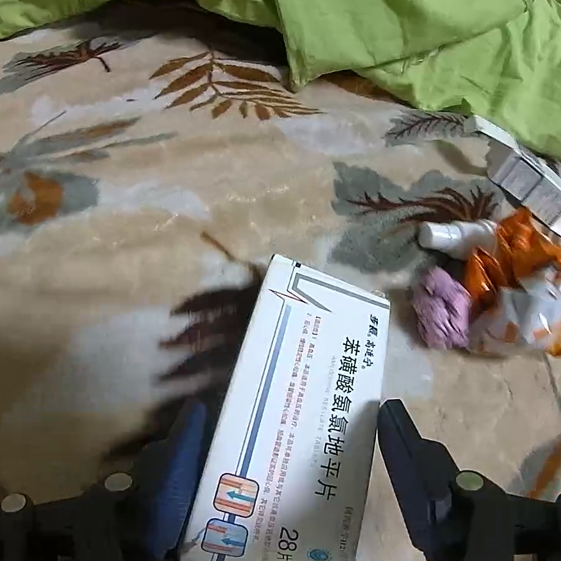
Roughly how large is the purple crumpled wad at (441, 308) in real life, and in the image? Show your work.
Actual size ≈ 3.6 cm
Edges: (441, 267), (441, 349)
Size in the image = 349 - 267 = 82 px
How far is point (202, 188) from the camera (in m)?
0.18
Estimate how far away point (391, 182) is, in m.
0.23
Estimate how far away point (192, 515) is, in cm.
8.8
